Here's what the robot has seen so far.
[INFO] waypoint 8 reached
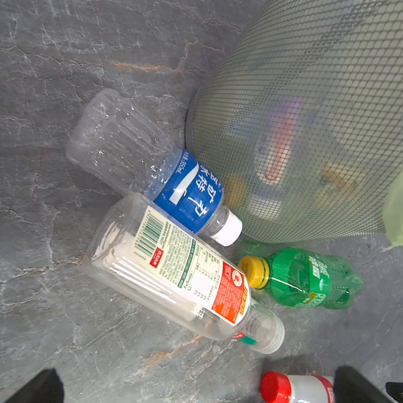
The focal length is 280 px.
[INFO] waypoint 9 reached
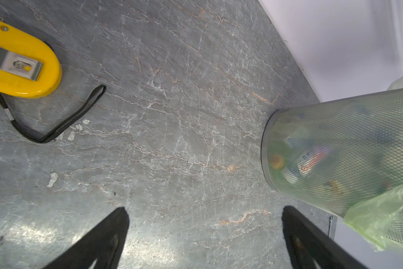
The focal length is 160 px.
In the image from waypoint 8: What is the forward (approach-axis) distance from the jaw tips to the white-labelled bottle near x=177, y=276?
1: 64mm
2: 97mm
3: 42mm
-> 2
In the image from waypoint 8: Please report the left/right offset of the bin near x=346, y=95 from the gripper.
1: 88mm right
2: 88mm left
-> 1
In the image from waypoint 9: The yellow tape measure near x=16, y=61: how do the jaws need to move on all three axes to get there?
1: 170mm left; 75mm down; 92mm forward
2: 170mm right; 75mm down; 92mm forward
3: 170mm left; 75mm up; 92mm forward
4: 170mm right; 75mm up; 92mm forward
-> 3
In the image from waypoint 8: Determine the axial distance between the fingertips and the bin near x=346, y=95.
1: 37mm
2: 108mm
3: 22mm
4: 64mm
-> 2
